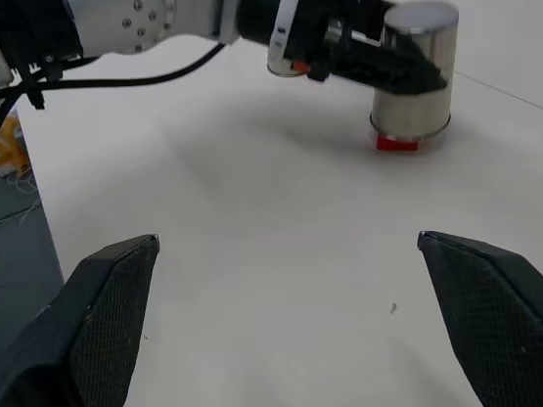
How far back from the lens is the spot at pixel x=95, y=275? A rough figure will do. Don't use digits. seven centimetres
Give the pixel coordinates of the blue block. no blue block in view
